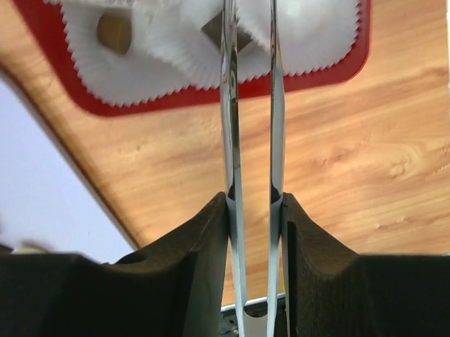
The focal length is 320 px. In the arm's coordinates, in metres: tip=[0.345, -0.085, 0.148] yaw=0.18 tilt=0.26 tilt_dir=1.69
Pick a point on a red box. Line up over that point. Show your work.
Red box: at (47, 42)
Going straight down, the gripper lands at: (259, 91)
Gap right in the picture ≈ -0.119 m
Gap up in the picture ≈ 0.053 m
Picture right, in the arm's axes = (cos(yaw), sin(yaw)) = (cos(0.18), sin(0.18)) = (0.984, 0.179)
Picture up, in the arm's axes = (-sin(yaw), cos(yaw)) = (-0.179, 0.984)
Move = gap right · picture right + gap up · picture up = -0.119 · (0.984, 0.179) + 0.053 · (-0.179, 0.984) = (-0.127, 0.031) m
New position = tip + move = (0.345, -0.085) + (-0.127, 0.031) = (0.218, -0.054) m
Length of the move = √((-0.127)² + 0.031²) = 0.131 m
Lined up to begin with (within 0.02 m)? 0.131 ≥ 0.02, so no
